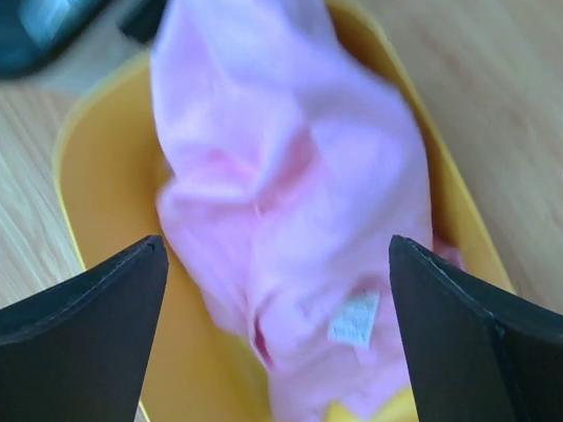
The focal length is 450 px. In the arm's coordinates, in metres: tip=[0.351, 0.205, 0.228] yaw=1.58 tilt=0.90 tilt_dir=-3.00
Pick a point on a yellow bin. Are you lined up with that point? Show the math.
Yellow bin: pixel (203, 398)
Where the gripper would land if lowered straight down: (300, 226)
Offset right in the picture ≈ -0.075 m
Offset up in the picture ≈ -0.122 m
Picture right, in the arm's axes = (cos(yaw), sin(yaw)) = (cos(1.58), sin(1.58)) = (-0.009, 1.000)
Picture up, in the arm's axes = (-sin(yaw), cos(yaw)) = (-1.000, -0.009)
Move = offset right · picture right + offset up · picture up = -0.075 · (-0.009, 1.000) + (-0.122) · (-1.000, -0.009) = (0.123, -0.074) m
New position = tip + move = (0.351, 0.205) + (0.123, -0.074) = (0.474, 0.131) m
Distance to move = √(0.123² + (-0.074)²) = 0.144 m
Lined up (within 0.02 m)? 0.144 ≥ 0.02, so no
